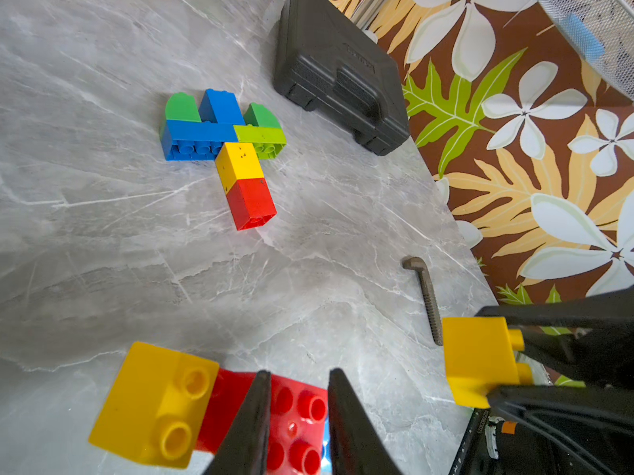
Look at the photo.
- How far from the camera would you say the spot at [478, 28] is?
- about 53.2 cm
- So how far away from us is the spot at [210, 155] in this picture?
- about 27.0 cm
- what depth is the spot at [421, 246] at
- about 47.8 cm
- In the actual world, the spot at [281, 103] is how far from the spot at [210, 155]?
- about 15.6 cm
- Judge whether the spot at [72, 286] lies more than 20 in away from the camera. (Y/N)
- N
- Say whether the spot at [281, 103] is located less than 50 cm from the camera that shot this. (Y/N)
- Y
